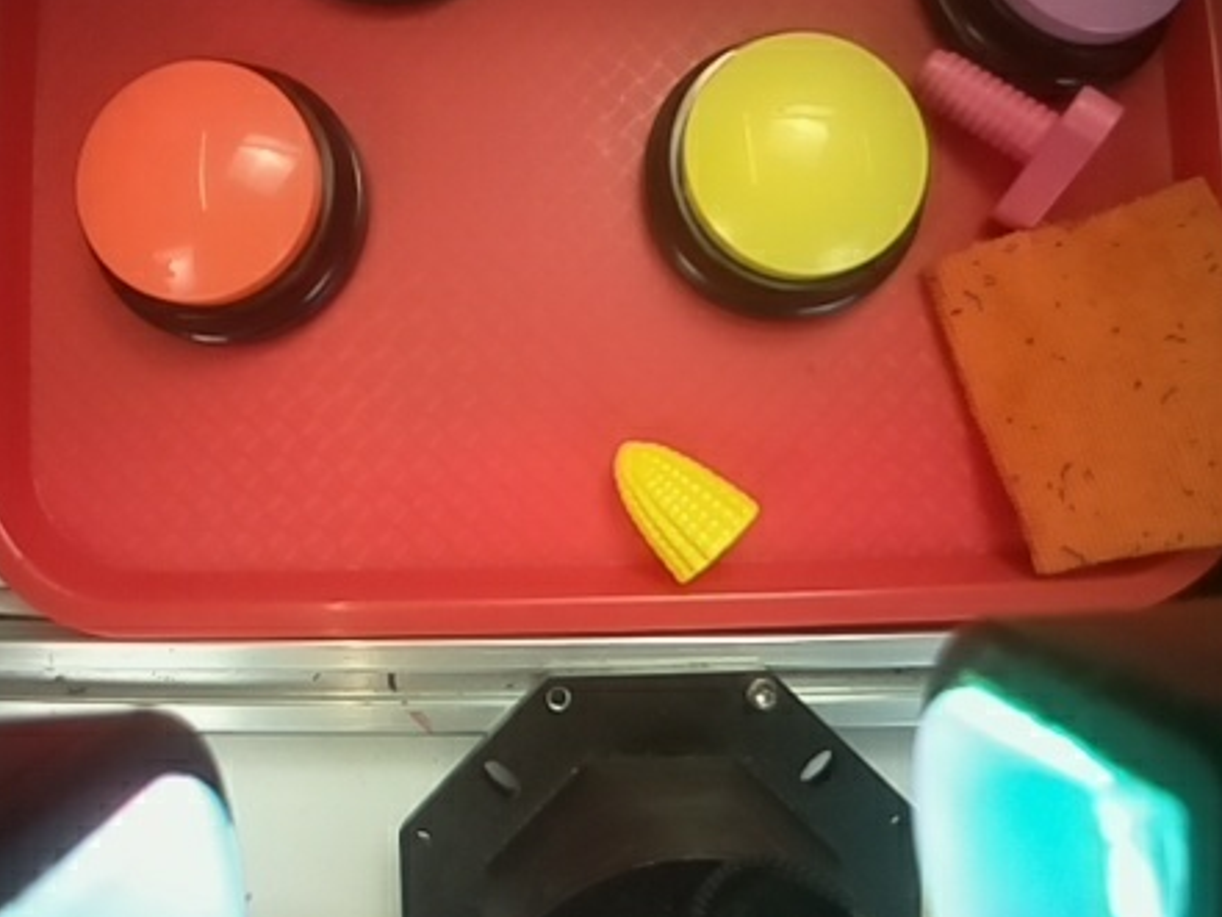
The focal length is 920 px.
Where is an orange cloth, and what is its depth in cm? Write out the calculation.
Position in the image: (1151, 411)
Edge pixels: (1092, 221), (1212, 545)
Size in pixels = √((1212 - 1092)² + (545 - 221)²) = 346 px
Physical size ≈ 10.3 cm
Distance = focal length × physical size / size in pixels = 920 × 10.3 / 346 = 27.4 cm
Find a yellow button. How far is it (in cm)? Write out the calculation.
Position in the image: (802, 137)
Edge pixels: (802, 34), (802, 281)
Size in pixels = 281 - 34 = 247 px
Physical size ≈ 7.1 cm
Distance = focal length × physical size / size in pixels = 920 × 7.1 / 247 = 26.4 cm
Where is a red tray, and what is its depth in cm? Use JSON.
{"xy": [389, 469], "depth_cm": 28.2}
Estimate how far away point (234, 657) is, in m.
0.275
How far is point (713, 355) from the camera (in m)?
0.286
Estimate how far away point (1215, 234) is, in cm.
27.2
